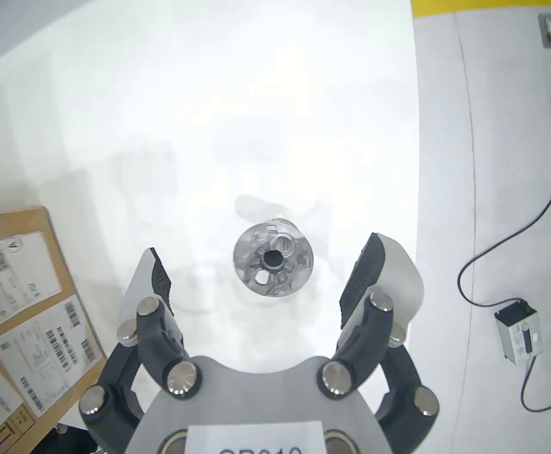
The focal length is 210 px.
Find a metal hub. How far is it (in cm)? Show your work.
Location: (273, 263)
Endpoints: (238, 276), (308, 242)
Size in the image = sqrt((308 - 238)^2 + (276 - 242)^2) = 78 px
Physical size ≈ 5.6 cm
Depth = focal length * physical size / size in the image = 210 * 5.6 / 78 = 15.1 cm
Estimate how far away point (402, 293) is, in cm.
7.9
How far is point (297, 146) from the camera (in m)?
0.180
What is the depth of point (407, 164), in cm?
17.2
